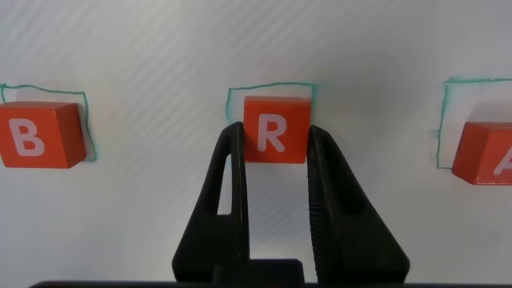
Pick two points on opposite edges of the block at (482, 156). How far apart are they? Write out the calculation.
Actual span ≈ 3.1 cm
Edge pixels: (482, 122), (482, 184)
Apparent span = 184 - 122 = 62 px
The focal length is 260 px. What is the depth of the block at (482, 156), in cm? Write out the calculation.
Depth = focal length · actual span / apparent span = 260 · 3.1 / 62 = 13.0 cm
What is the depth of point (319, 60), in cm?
12.1
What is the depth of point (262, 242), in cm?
15.3
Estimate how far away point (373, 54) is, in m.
0.12
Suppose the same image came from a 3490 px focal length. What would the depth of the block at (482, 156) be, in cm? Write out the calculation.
Depth = focal length · actual span / apparent span = 3490 · 3.1 / 62 = 174.5 cm
